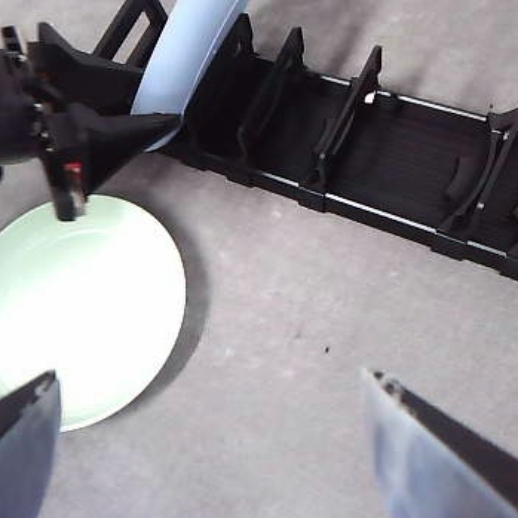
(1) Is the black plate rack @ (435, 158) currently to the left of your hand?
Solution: no
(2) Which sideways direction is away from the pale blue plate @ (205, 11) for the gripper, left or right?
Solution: right
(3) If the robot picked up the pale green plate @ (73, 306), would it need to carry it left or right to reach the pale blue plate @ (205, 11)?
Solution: right
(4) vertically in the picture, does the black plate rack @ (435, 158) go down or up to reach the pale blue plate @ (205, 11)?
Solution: up
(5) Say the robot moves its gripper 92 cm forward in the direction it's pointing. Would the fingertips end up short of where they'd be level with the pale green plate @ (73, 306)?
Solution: no
